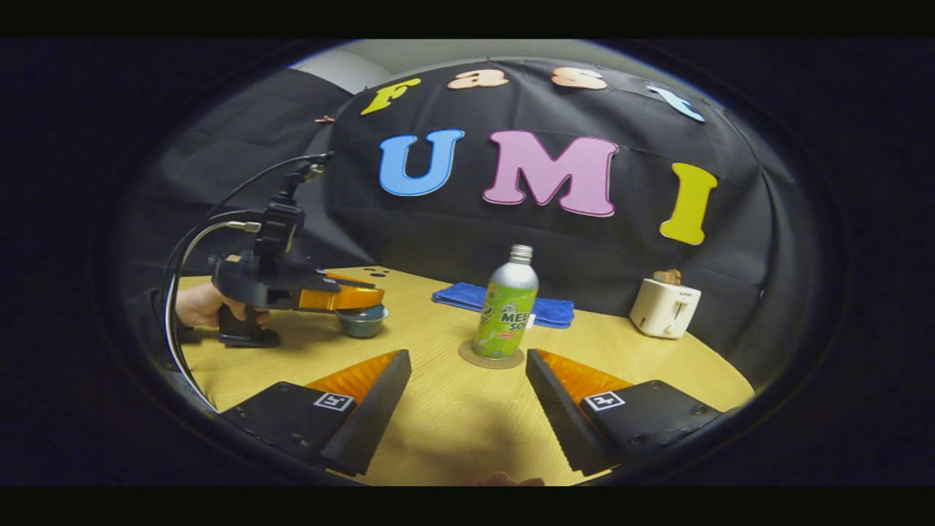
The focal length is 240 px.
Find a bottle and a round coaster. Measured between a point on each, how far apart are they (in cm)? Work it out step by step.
Bottle: at (511, 286), depth ≈ 29.2 cm
Round coaster: at (491, 364), depth ≈ 30.6 cm
Gap across the image ≈ 12.1 cm
Depth gap = 30.6 - 29.2 = 1.4 cm
Total distance = √(gap across the image² + depth gap²) = √(12.1² + 1.4²) = 12.2 cm
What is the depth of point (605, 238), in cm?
55.3
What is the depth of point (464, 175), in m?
0.662
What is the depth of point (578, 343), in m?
0.393
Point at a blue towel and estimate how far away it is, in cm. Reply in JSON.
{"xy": [553, 311], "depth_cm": 54.1}
